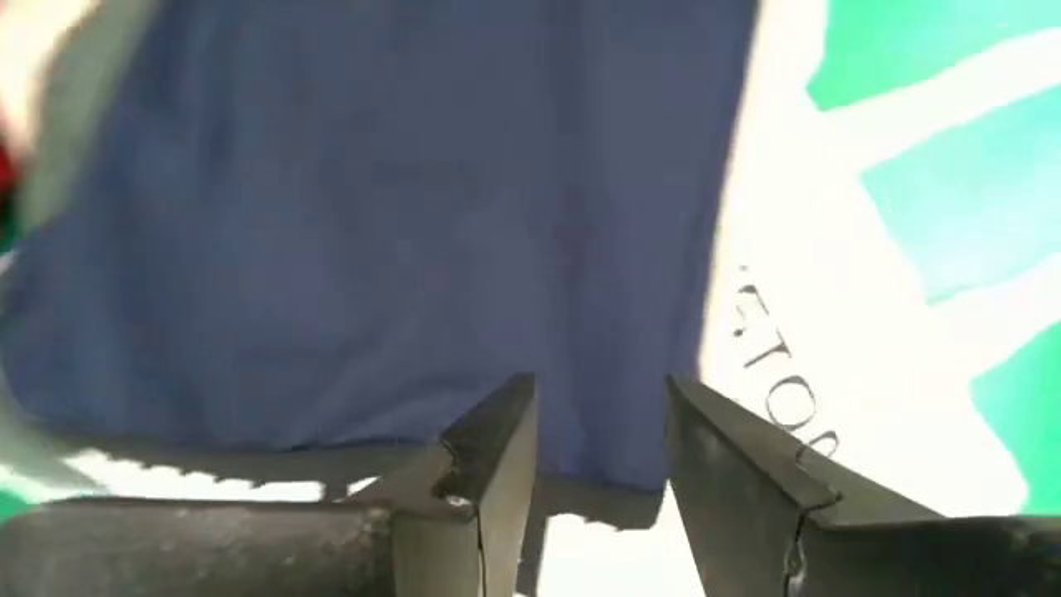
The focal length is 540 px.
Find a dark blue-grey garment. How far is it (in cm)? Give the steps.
Location: (388, 216)
Edge pixels: (75, 184), (708, 246)
Span in pixels = √((708 − 75)² + (246 − 184)²) = 636 px
True span ≈ 17.2 cm
Depth = focal length × true span / span in pixels = 540 × 17.2 / 636 = 14.6 cm
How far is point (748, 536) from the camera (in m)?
0.068
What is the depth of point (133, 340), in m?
0.131
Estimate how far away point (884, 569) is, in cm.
4.4
